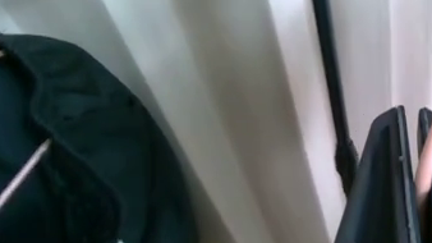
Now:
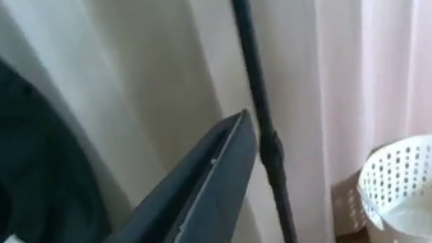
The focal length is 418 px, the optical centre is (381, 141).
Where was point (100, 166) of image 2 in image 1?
[189, 171]
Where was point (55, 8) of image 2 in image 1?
[155, 24]
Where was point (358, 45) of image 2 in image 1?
[431, 51]
